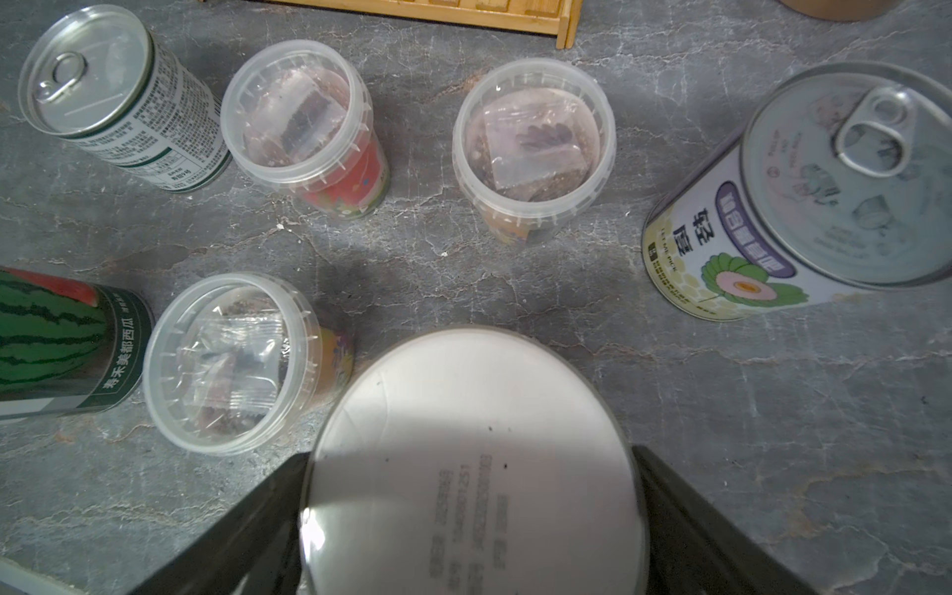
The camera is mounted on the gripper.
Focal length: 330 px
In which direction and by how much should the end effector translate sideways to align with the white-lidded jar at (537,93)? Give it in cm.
I'd say 2.9 cm right.

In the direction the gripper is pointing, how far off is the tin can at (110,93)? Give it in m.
0.137 m or so.

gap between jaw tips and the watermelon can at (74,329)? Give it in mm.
220 mm.

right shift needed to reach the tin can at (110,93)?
No

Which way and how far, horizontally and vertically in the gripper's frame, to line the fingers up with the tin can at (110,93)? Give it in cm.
Shift 19.3 cm left and 9.5 cm up.

